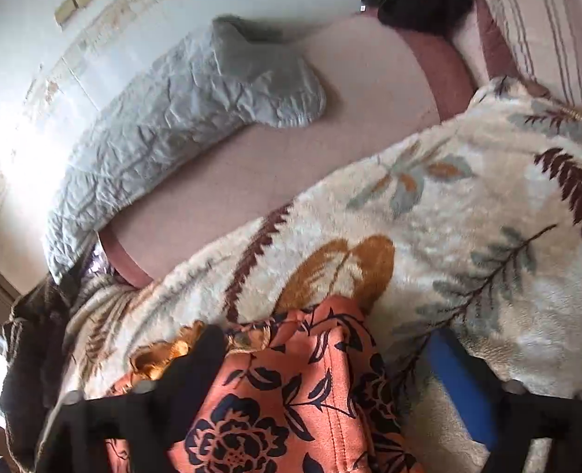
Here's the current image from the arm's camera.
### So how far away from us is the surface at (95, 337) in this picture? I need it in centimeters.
46.6 centimeters

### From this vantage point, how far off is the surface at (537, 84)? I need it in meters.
0.272 meters

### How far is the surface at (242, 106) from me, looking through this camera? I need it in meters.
0.364 meters

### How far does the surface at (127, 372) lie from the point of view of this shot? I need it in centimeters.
34.8 centimeters

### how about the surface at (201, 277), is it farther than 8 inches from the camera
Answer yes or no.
Yes

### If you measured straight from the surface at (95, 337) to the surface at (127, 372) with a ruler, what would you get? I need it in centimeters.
19.5 centimeters

